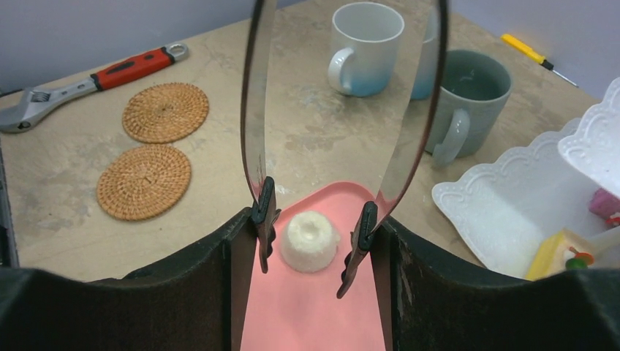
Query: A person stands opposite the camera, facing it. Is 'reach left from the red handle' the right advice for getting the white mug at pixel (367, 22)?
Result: Yes
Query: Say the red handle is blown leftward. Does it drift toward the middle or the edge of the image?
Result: The edge
